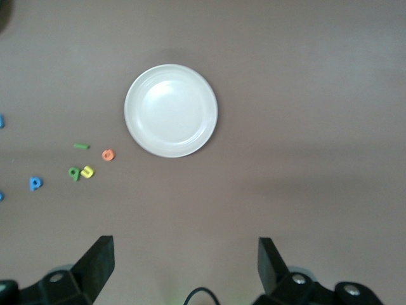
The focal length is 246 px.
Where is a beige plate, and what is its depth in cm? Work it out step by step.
Location: (171, 110)
Edges: (124, 111), (217, 111)
Size in pixels = 217 - 124 = 93 px
Physical size ≈ 20.2 cm
Distance from the camera = focal length · physical size / size in pixels = 246 · 20.2 / 93 = 53.4 cm
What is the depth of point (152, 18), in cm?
51.0
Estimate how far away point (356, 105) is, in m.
0.538
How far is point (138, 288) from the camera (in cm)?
66.4
